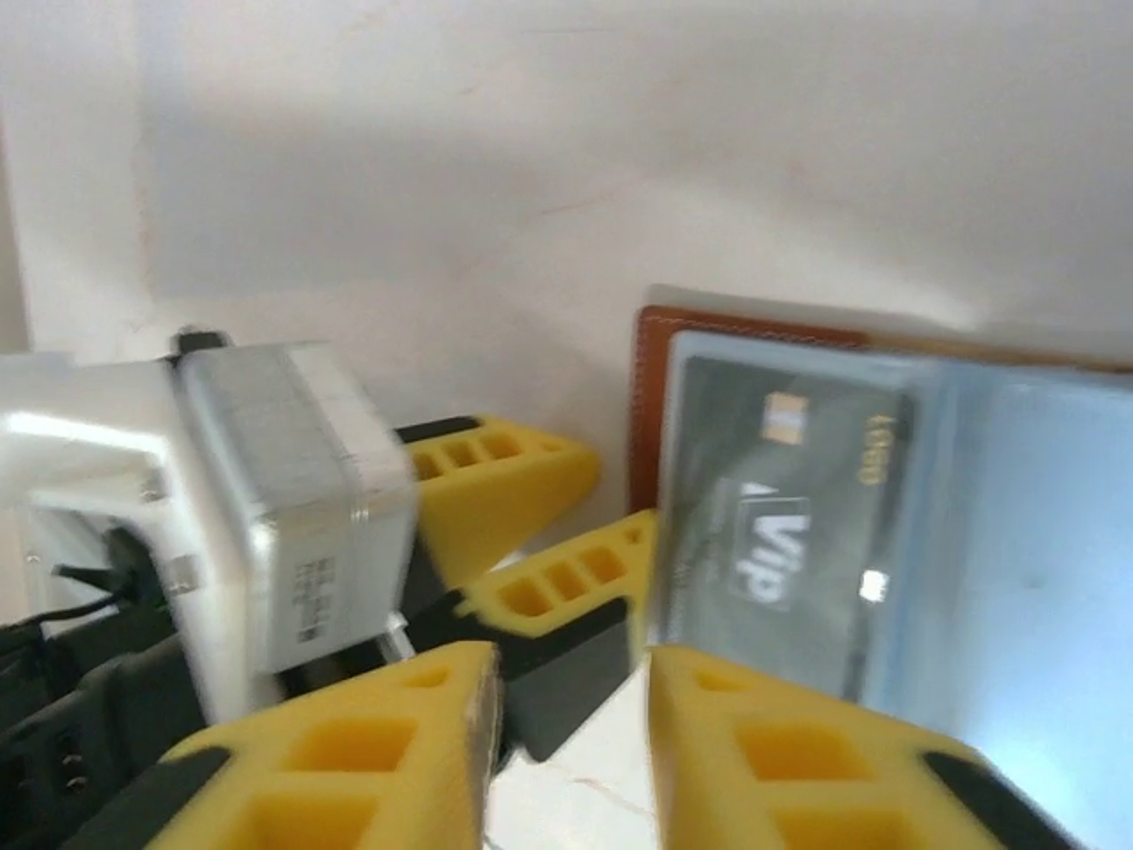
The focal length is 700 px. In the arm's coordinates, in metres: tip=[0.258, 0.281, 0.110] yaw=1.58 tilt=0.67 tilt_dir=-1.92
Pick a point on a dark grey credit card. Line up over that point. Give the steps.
Dark grey credit card: at (788, 459)
Where the gripper would land: (794, 497)
Error right in the picture ~ -0.002 m
Error up in the picture ~ 0.009 m
Picture right, in the arm's axes = (cos(yaw), sin(yaw)) = (cos(1.58), sin(1.58)) = (-0.009, 1.000)
Picture up, in the arm's axes = (-sin(yaw), cos(yaw)) = (-1.000, -0.009)
Move = error right * picture right + error up * picture up = -0.002 * (-0.009, 1.000) + 0.009 * (-1.000, -0.009) = (-0.009, -0.002) m
Goal = tip + move = (0.258, 0.281) + (-0.009, -0.002) = (0.249, 0.279) m
Length of the move = sqrt((-0.009)**2 + (-0.002)**2) = 0.009 m
Lined up already (within 0.02 m)? 0.009 < 0.02, so yes
